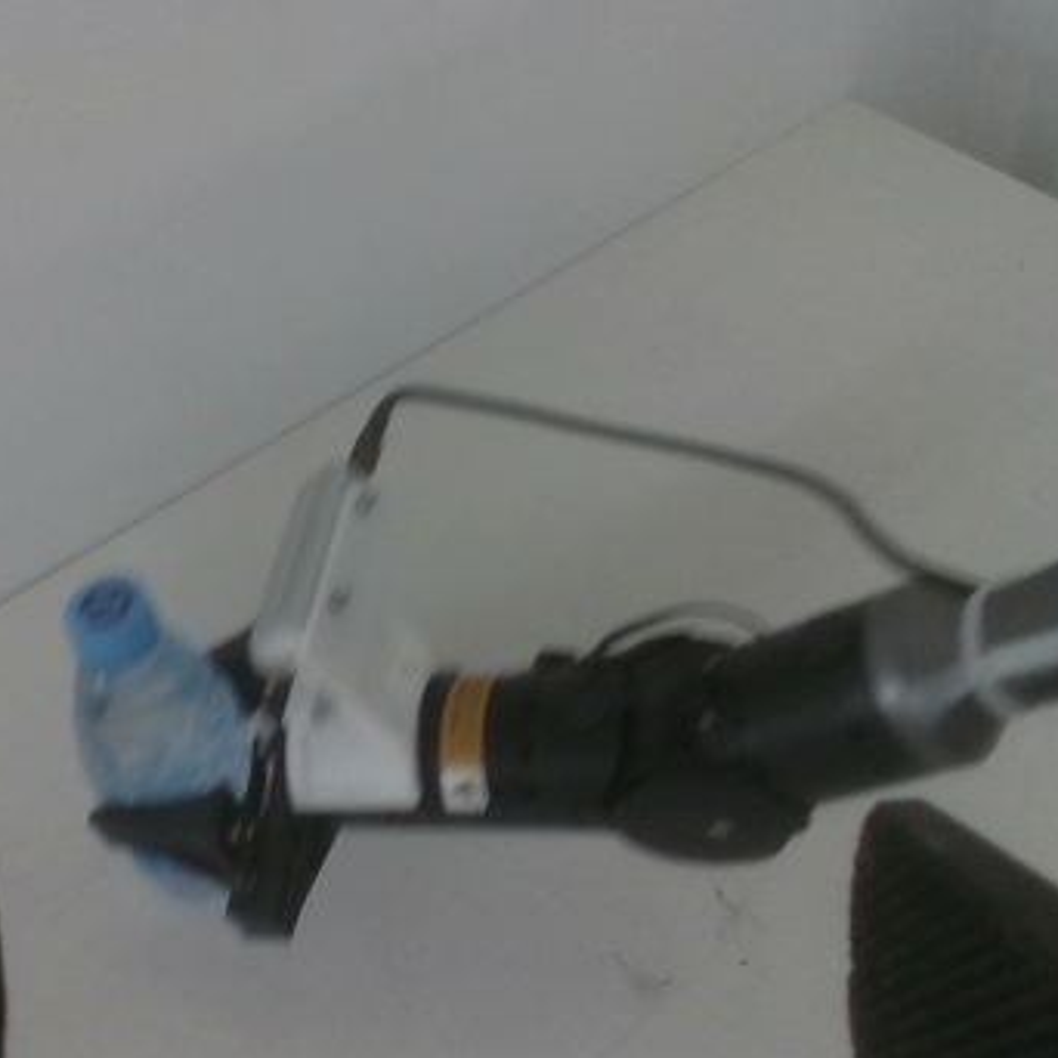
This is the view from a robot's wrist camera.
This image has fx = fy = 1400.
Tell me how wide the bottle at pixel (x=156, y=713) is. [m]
0.053
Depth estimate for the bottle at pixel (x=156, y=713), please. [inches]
18.8
